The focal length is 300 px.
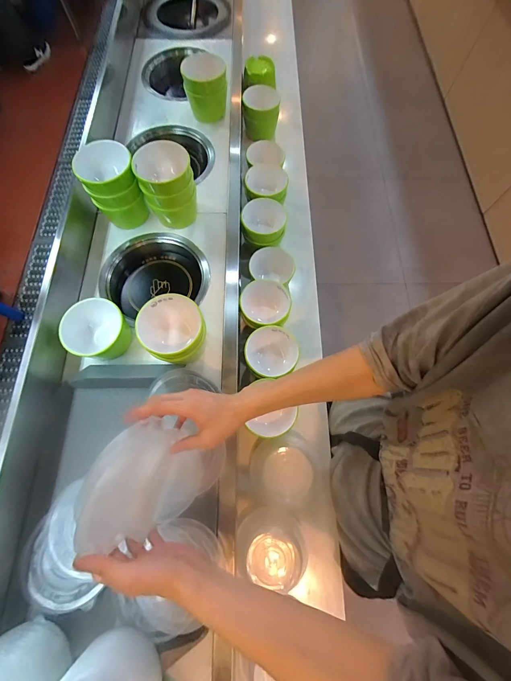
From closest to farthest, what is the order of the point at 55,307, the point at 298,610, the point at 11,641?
1. the point at 298,610
2. the point at 11,641
3. the point at 55,307

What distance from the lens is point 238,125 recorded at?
87.2 cm

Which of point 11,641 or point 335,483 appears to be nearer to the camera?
point 11,641

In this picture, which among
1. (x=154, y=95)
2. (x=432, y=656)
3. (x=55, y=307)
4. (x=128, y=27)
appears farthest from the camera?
(x=128, y=27)

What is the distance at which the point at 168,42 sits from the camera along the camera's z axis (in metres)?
0.92

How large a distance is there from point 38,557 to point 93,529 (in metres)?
0.21

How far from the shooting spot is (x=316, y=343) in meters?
0.71

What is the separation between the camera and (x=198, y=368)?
55.7 centimetres

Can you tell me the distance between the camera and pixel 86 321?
0.55m

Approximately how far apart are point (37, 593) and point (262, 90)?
124.0 centimetres

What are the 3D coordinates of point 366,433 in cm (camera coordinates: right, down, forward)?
(18.1, 15.2, 48.2)

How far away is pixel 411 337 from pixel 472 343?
7.9 centimetres

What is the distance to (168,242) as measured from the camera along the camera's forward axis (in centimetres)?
67.5

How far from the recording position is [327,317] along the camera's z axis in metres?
1.58

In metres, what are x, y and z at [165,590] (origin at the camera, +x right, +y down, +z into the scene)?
(-0.096, 0.267, 0.316)

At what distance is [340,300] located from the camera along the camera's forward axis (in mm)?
1588

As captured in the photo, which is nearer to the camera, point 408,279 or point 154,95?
point 154,95

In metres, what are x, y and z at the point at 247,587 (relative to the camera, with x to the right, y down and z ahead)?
(-0.009, 0.279, 0.334)

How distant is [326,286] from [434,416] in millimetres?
1288

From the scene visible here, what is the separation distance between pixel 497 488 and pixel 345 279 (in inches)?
57.07

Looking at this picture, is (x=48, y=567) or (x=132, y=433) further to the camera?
(x=48, y=567)

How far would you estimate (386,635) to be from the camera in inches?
18.19

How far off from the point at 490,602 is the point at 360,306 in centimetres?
147.2
